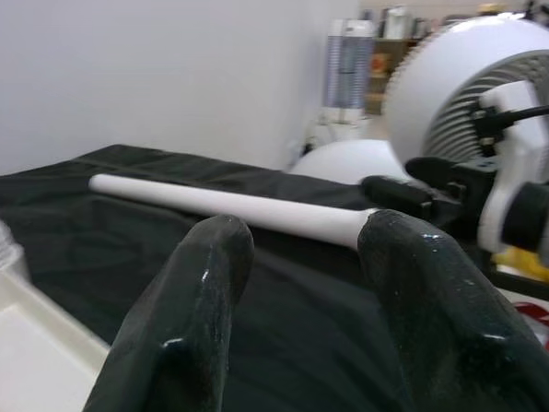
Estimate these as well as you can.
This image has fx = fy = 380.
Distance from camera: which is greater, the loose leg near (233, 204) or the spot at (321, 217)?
loose leg near (233, 204)
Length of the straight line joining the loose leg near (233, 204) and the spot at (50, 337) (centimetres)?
18.9
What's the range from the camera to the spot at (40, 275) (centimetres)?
32.5
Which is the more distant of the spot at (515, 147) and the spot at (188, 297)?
spot at (515, 147)
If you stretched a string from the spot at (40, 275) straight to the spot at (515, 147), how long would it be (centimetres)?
38.8
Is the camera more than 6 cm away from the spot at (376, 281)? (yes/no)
yes
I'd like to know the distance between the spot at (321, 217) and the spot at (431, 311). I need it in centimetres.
25.2
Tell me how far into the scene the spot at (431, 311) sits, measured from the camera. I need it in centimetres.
6.5
